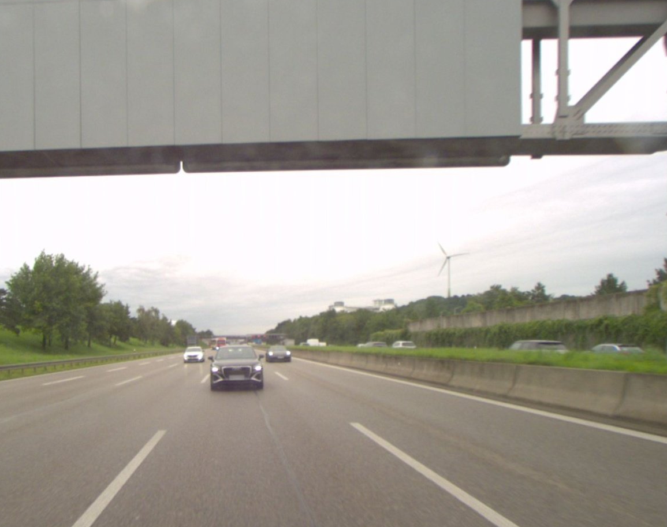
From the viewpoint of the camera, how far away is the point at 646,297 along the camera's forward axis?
172 ft

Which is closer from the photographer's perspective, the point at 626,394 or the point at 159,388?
the point at 626,394

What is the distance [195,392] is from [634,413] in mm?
12192

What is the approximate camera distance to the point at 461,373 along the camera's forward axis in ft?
53.3

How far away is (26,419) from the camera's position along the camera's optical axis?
10921 mm

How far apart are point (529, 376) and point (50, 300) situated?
59960 mm

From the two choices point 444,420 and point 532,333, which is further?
point 532,333

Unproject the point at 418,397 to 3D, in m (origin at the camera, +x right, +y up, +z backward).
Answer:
(2.18, -3.68, -14.55)

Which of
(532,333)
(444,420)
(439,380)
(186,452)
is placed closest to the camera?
(186,452)

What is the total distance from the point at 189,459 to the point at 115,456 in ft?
4.04

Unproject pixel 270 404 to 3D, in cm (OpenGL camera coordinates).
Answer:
(-172, -371, -1340)

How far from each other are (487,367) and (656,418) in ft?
18.8

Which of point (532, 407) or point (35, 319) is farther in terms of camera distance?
point (35, 319)

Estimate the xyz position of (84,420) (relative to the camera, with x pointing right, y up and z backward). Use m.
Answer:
(-5.69, -3.51, -10.77)

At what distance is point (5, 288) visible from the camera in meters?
56.0

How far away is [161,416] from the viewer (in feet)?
36.8

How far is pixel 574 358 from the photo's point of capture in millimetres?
13426

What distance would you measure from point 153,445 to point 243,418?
3234 millimetres

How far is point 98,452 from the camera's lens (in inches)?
300

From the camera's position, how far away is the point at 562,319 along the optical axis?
62747mm

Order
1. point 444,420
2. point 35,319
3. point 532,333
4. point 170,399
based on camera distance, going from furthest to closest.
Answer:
point 532,333 > point 35,319 > point 170,399 > point 444,420

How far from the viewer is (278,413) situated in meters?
11.8

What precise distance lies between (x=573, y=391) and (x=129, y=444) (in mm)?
8642
